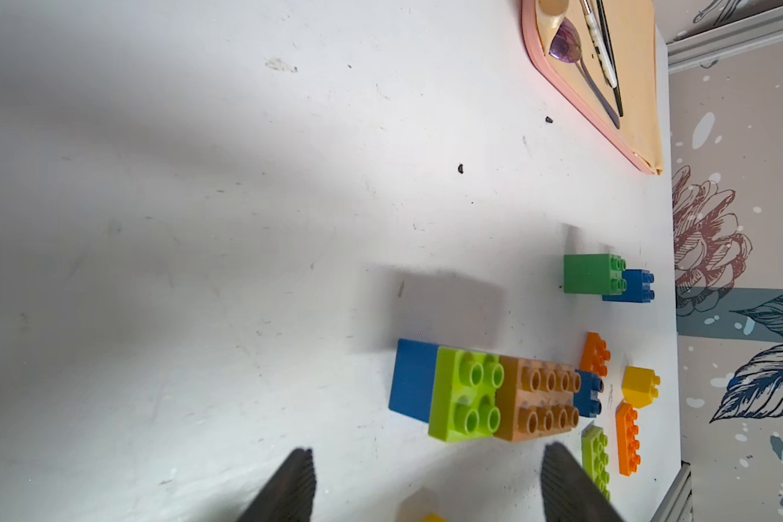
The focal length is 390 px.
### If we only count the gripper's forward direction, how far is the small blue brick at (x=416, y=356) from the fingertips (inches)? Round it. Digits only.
3

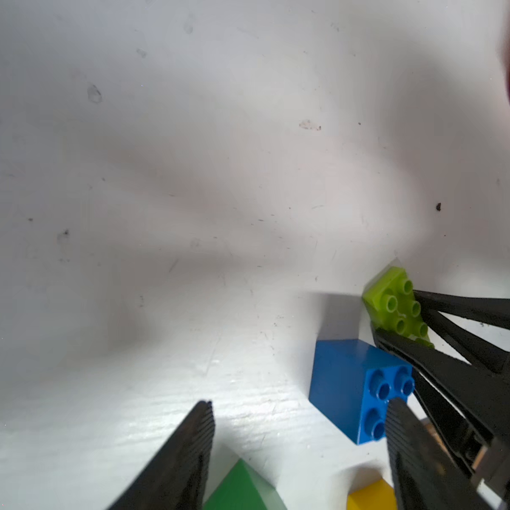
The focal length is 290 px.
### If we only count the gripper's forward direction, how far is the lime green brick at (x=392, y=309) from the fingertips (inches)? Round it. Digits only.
3

